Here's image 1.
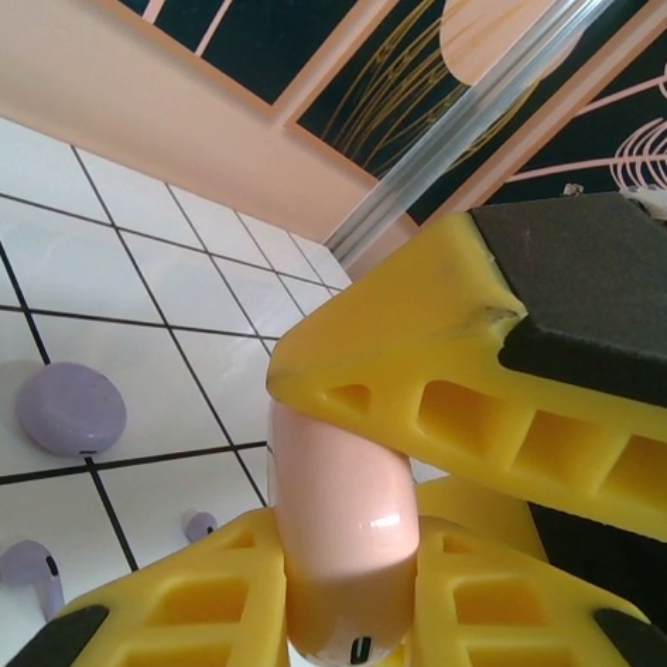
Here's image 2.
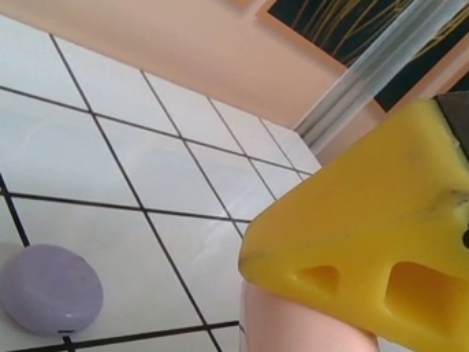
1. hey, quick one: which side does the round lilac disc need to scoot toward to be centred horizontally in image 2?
right
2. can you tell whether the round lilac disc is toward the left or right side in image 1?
left
